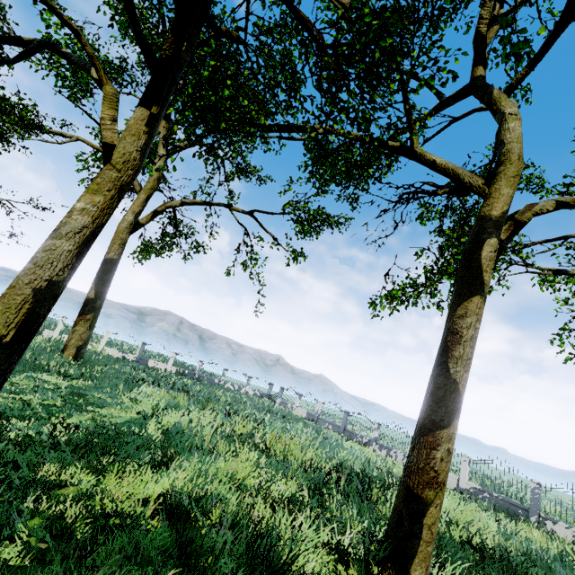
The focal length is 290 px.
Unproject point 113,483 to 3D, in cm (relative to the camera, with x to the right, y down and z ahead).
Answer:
(-338, 381, 558)

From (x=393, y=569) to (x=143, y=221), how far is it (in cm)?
2127

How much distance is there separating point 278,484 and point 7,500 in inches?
245

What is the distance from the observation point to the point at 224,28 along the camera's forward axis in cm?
902

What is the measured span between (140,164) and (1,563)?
656 cm

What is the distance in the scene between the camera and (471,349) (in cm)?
661

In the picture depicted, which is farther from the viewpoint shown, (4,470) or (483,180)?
(483,180)

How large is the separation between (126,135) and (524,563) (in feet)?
49.2

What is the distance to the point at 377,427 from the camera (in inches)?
877

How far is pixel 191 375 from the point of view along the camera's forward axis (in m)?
29.5

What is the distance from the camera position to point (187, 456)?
7.79 m

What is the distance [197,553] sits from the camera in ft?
13.7

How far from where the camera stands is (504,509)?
15.2 m

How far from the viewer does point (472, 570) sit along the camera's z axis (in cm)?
682

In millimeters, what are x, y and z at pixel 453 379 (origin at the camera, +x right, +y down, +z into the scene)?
(3707, 2060, 6430)

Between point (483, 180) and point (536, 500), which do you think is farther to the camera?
point (536, 500)

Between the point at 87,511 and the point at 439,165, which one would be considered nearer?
the point at 87,511

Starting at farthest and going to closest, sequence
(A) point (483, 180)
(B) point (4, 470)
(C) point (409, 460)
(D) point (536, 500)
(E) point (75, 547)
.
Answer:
(D) point (536, 500) → (A) point (483, 180) → (C) point (409, 460) → (B) point (4, 470) → (E) point (75, 547)

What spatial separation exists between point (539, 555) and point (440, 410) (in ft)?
27.3

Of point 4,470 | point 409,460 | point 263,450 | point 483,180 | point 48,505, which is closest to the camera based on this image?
point 48,505

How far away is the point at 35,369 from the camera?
1238 centimetres

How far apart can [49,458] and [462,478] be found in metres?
20.3

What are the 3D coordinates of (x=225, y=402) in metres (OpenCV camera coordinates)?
(-4.38, 8.16, 20.47)
